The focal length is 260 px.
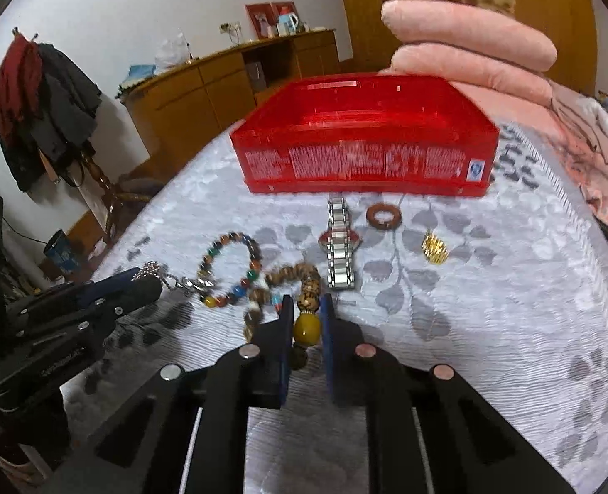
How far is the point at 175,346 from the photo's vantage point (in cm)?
15.6

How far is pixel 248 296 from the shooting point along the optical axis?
6.83 inches

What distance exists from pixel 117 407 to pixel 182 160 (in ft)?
5.27

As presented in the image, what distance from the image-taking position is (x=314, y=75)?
81.33 inches

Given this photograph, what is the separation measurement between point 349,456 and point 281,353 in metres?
0.08

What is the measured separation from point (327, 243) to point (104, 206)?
5.525 ft

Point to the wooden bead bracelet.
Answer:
[306, 289]

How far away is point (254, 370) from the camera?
0.233ft

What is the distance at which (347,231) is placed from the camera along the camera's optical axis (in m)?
0.19

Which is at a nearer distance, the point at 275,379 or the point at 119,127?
the point at 275,379

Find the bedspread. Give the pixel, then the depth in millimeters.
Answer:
(472, 322), 128 millimeters

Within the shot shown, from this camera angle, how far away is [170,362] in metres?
0.15

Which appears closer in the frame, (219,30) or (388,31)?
(219,30)

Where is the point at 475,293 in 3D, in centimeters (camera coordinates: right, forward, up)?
(11.3, 13.9, -3.1)

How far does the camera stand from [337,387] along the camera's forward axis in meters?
0.06

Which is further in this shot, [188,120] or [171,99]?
[188,120]

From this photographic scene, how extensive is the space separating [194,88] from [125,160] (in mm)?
747

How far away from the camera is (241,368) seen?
68 millimetres

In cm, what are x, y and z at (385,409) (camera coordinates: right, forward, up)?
(1.9, 5.1, -3.9)
